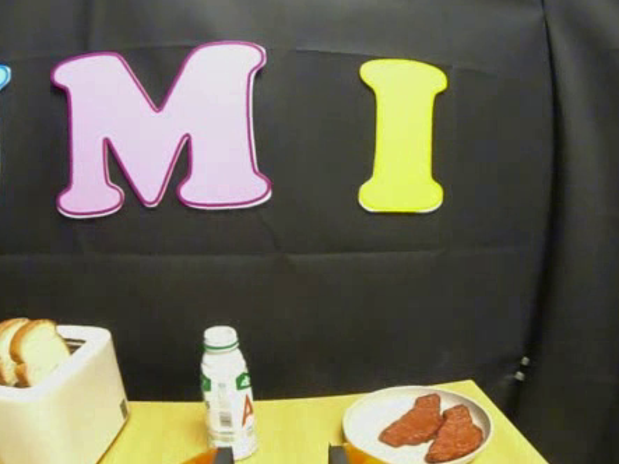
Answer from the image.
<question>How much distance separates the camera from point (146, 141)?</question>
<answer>About 28.3 in.</answer>
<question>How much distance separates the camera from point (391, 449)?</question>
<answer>About 20.5 in.</answer>
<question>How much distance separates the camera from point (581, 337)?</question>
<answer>About 31.7 in.</answer>
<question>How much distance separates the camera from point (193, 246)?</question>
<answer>About 29.7 in.</answer>
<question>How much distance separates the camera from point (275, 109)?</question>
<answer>About 29.9 in.</answer>
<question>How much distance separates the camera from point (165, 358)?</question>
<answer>About 30.1 in.</answer>
